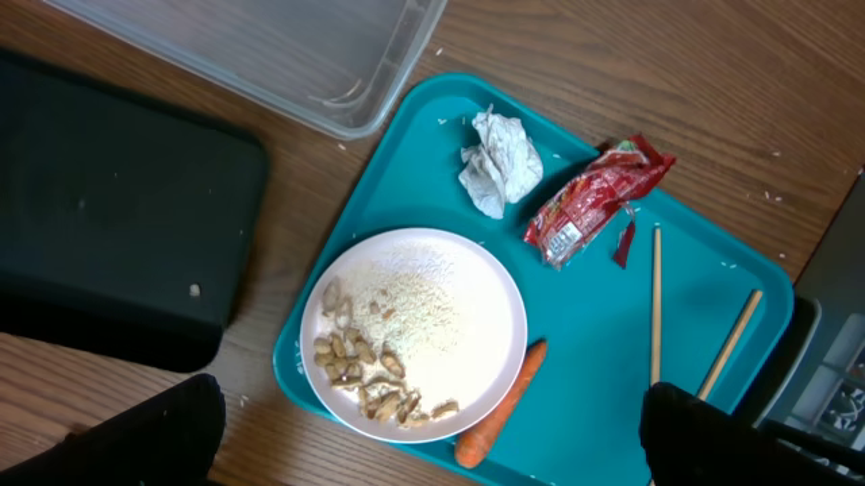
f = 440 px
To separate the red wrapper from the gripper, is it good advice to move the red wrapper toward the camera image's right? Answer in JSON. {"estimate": "yes"}
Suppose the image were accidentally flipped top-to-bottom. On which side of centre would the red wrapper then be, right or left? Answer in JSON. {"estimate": "right"}
